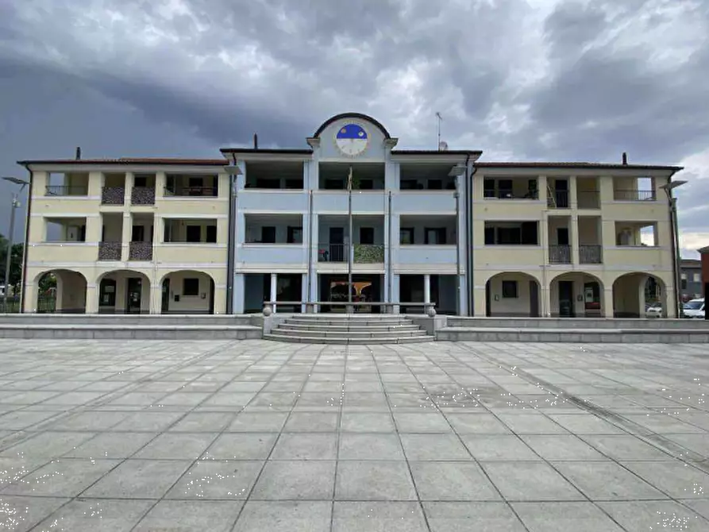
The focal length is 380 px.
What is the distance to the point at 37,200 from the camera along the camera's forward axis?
25.4m

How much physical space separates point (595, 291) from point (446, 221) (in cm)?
1394

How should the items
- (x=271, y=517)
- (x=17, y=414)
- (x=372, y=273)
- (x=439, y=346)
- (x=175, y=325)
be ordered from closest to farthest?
(x=271, y=517), (x=17, y=414), (x=439, y=346), (x=175, y=325), (x=372, y=273)

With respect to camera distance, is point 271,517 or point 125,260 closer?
point 271,517

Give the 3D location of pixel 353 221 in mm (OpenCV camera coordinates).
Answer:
(-55, -3093, 26406)

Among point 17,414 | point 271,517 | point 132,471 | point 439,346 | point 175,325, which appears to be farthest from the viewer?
point 175,325

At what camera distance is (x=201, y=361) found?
1019 cm

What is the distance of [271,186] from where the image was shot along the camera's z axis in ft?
91.4

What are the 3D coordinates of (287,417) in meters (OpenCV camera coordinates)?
(-1.00, 2.24, 5.68)

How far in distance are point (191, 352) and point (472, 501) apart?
10.4m

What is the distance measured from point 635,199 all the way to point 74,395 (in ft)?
106

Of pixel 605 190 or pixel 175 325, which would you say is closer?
pixel 175 325

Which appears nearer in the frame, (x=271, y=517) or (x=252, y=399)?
(x=271, y=517)

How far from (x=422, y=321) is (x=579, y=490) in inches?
479

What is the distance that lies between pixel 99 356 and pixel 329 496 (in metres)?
10.1

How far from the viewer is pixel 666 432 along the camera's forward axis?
522 centimetres

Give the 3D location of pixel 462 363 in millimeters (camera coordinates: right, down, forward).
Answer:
(2885, 2599, 10234)

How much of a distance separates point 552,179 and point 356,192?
13881 millimetres

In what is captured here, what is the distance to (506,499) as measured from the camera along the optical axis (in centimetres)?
346

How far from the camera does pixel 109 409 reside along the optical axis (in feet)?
19.8

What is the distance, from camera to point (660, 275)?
25078 mm

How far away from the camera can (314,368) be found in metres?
9.43

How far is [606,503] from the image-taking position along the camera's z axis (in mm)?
3402
